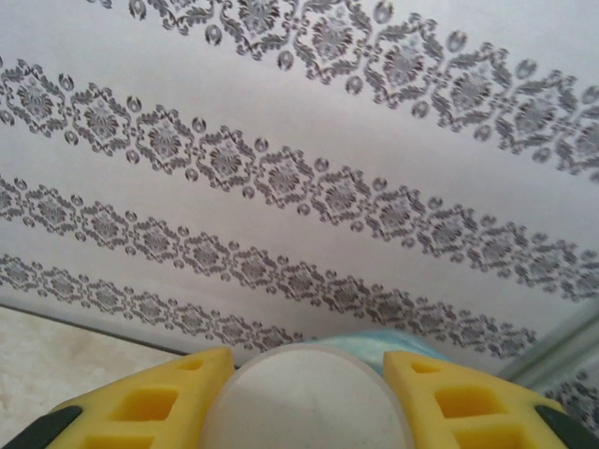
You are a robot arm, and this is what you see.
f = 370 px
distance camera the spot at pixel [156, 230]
~16.5 in
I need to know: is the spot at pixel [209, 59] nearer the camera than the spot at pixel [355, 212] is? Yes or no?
yes
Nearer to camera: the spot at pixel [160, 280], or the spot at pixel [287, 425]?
the spot at pixel [287, 425]
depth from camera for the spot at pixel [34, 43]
~11.9 in
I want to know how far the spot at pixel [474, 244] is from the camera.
~15.4 in
